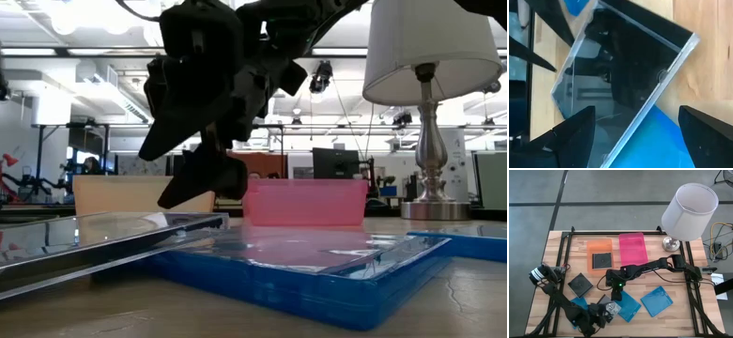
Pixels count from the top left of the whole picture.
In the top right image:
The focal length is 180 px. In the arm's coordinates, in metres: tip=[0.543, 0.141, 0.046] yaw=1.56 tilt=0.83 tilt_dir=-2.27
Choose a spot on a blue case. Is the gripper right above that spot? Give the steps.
Blue case: pixel (652, 147)
Spot straight below the gripper: (674, 115)
Gap right in the image: about -0.018 m
Gap up in the image: about -0.026 m
Image right, in the arm's axes = (cos(yaw), sin(yaw)) = (cos(1.56), sin(1.56)) = (0.011, 1.000)
Image up, in the arm's axes = (-sin(yaw), cos(yaw)) = (-1.000, 0.011)
Move = gap right * image right + gap up * image up = -0.018 * (0.011, 1.000) + (-0.026) * (-1.000, 0.011) = (0.026, -0.018) m
New position = tip + move = (0.543, 0.141) + (0.026, -0.018) = (0.569, 0.123) m
Length of the move = sqrt(0.026^2 + (-0.018)^2) = 0.032 m
Lined up (within 0.02 m)? 0.032 >= 0.02, so no
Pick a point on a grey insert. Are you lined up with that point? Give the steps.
Grey insert: pixel (619, 79)
Spot straight below the gripper: (674, 115)
Gap right in the image: about -0.041 m
Gap up in the image: about 0.031 m
Image right, in the arm's axes = (cos(yaw), sin(yaw)) = (cos(1.56), sin(1.56)) = (0.011, 1.000)
Image up, in the arm's axes = (-sin(yaw), cos(yaw)) = (-1.000, 0.011)
Move = gap right * image right + gap up * image up = -0.041 * (0.011, 1.000) + 0.031 * (-1.000, 0.011) = (-0.031, -0.041) m
New position = tip + move = (0.543, 0.141) + (-0.031, -0.041) = (0.512, 0.100) m
Length of the move = sqrt((-0.031)^2 + (-0.041)^2) = 0.051 m
Lined up (within 0.02 m)? 0.051 >= 0.02, so no
